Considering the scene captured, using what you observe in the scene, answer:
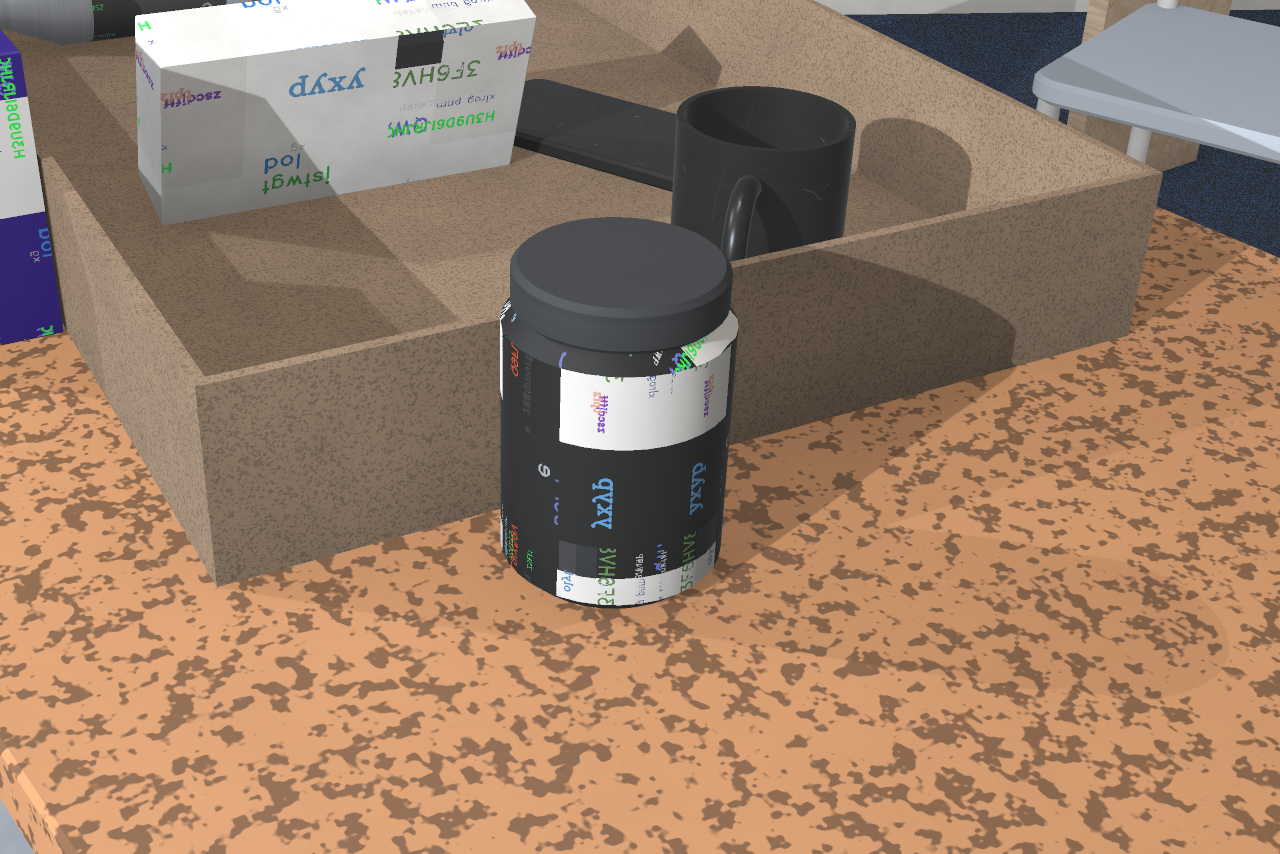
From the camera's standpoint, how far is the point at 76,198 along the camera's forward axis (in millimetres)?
621

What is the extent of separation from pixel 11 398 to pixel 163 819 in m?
0.245

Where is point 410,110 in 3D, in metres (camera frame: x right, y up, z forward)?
(-0.108, 0.148, 0.792)

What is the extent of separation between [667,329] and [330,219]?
336mm

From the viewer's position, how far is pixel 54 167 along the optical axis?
64.4cm

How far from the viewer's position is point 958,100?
77.9 centimetres

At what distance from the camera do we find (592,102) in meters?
0.907

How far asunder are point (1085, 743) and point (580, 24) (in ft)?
2.184

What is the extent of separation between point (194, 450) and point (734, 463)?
7.83 inches

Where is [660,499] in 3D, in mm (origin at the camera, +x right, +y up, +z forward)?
(6, -22, 520)

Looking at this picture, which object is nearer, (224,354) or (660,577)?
(660,577)

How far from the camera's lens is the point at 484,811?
46.5 centimetres

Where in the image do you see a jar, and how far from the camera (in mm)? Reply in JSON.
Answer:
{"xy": [615, 409], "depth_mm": 500}

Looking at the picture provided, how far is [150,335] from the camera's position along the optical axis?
54.7 centimetres

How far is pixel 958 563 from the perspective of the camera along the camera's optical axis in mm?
575

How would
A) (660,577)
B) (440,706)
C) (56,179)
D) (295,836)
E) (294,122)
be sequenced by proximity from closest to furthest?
(295,836) → (440,706) → (660,577) → (56,179) → (294,122)

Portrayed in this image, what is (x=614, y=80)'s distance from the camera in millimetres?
961

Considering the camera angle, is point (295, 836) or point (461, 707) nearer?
point (295, 836)
